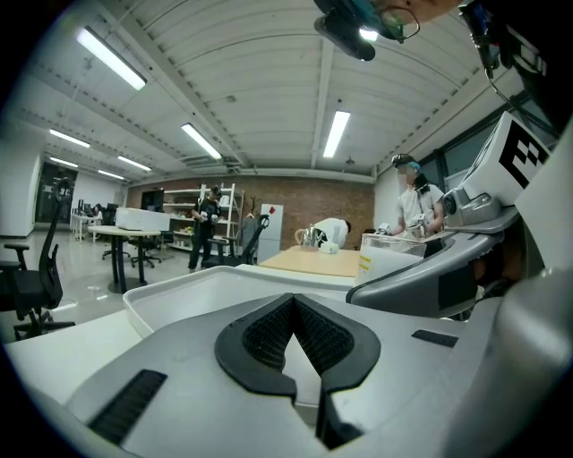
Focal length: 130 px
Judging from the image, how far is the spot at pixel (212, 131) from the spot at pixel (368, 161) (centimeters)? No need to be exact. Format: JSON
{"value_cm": 359}

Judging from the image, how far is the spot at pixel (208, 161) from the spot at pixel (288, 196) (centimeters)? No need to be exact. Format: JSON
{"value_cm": 248}

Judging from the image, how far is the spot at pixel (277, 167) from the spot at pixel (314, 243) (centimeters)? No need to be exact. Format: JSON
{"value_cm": 336}

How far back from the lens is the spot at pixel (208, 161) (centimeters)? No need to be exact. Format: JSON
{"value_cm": 320}

